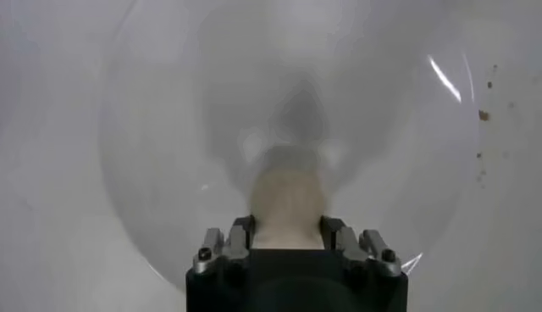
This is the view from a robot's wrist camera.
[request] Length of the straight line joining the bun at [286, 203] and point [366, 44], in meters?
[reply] ~0.153 m
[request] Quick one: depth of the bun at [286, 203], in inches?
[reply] ~9.2 in
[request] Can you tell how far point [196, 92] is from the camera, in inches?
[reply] ~9.2 in
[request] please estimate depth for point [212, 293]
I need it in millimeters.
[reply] ~128 mm
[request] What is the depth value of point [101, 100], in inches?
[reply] ~8.2 in
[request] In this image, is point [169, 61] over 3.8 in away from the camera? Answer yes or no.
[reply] yes
